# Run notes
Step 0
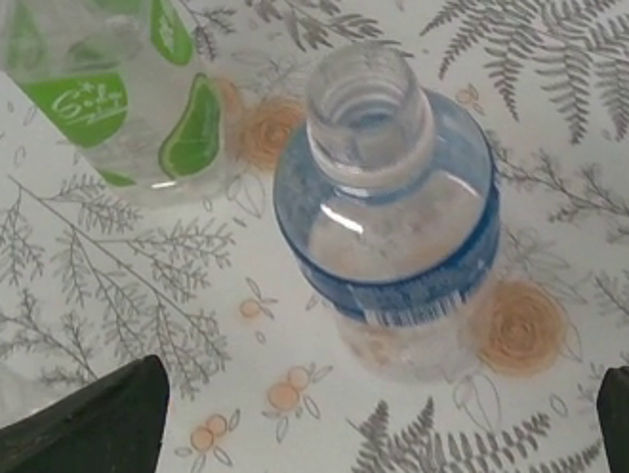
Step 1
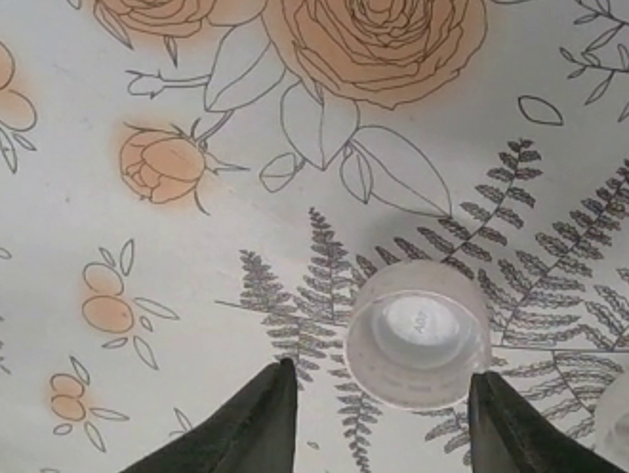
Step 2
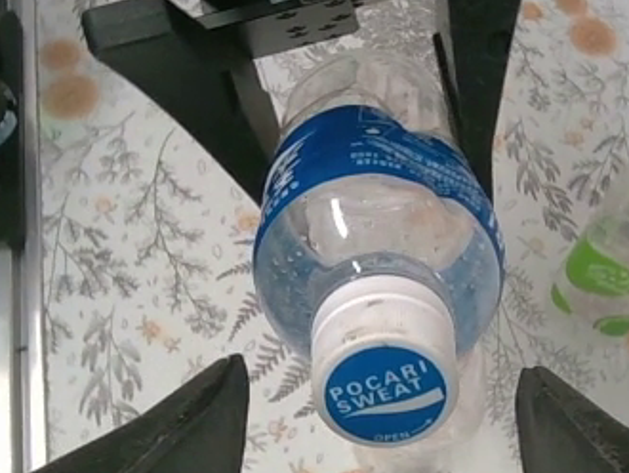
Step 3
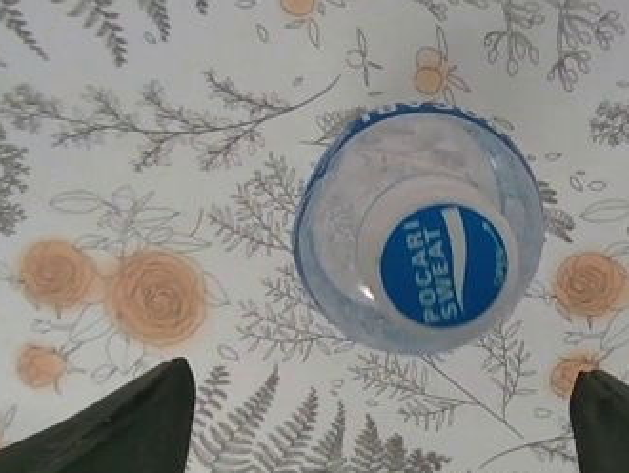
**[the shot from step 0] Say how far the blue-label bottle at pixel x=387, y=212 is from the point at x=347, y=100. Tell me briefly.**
31 mm or so.

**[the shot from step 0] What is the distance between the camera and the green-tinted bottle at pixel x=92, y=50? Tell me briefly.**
About 267 mm from the camera.

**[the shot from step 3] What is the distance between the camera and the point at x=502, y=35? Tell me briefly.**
Looks like 287 mm.

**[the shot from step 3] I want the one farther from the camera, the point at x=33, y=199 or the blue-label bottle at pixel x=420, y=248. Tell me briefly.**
The point at x=33, y=199 is deeper.

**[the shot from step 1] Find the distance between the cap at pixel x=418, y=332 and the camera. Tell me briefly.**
157 mm from the camera.

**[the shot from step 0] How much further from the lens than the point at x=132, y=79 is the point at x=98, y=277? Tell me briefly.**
73 mm.

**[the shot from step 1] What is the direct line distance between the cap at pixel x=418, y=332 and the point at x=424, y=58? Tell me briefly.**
56 mm or so.

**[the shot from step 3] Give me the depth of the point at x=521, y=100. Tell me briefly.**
That's 290 mm.

